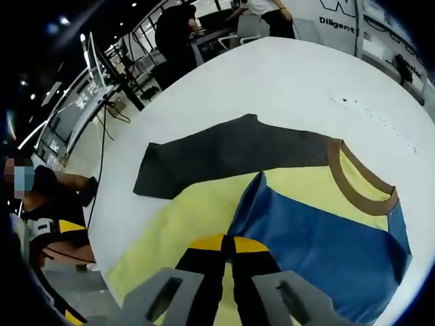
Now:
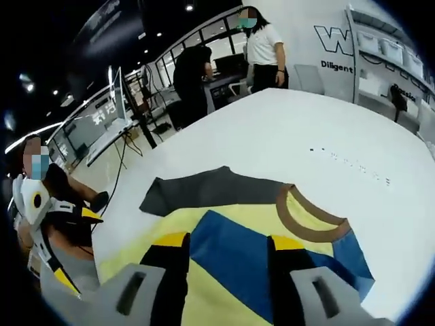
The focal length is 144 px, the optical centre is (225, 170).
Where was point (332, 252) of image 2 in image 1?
[387, 227]
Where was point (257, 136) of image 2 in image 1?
[276, 79]
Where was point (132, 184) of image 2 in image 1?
[121, 159]
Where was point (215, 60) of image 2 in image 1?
[199, 18]
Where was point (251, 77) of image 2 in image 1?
[244, 28]
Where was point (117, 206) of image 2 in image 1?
[107, 193]
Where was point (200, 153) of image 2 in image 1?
[204, 103]
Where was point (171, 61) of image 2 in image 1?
[151, 27]
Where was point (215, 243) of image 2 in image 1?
[261, 234]
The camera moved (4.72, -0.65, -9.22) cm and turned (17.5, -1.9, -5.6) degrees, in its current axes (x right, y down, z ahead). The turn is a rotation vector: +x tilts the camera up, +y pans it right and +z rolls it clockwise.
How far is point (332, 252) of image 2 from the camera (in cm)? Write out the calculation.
In image 1: (387, 227)
Lens distortion: too large to triangulate
Estimated depth ≈ 13.6 cm
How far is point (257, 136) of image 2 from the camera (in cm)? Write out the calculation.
In image 1: (276, 79)
Lens distortion: too large to triangulate
Estimated depth ≈ 40.2 cm
